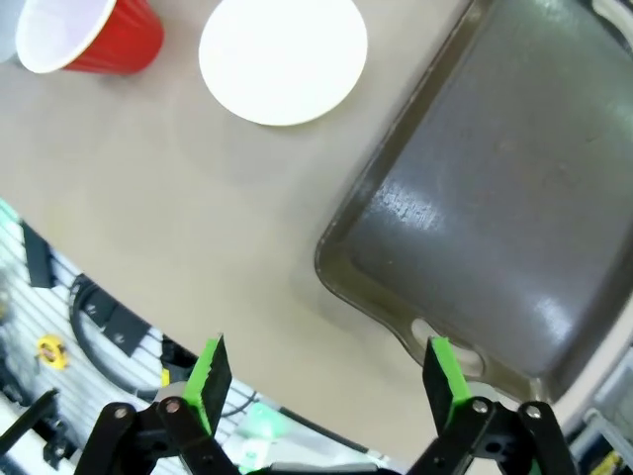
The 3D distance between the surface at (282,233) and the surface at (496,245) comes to 7.0 inches.
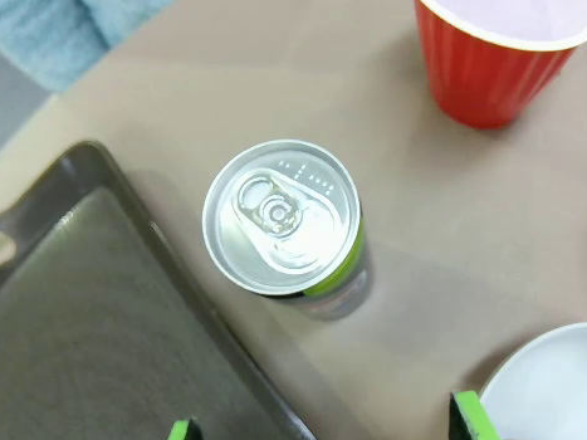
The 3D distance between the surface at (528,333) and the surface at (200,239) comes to 7.5 inches.
